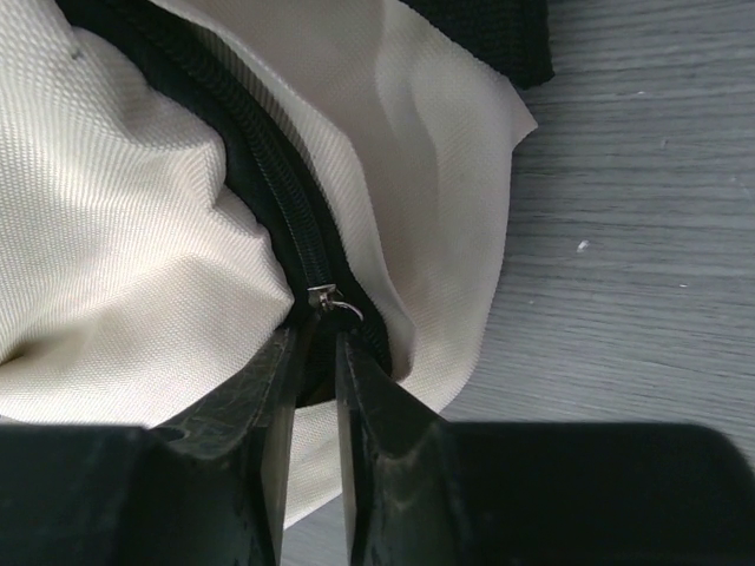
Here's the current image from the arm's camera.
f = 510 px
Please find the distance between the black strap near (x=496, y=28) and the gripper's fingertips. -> approx. 9.3 centimeters
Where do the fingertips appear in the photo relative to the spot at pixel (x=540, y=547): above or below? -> above
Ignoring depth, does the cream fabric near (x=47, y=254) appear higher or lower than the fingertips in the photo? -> higher
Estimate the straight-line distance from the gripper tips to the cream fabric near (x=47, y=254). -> approx. 7.5 centimeters
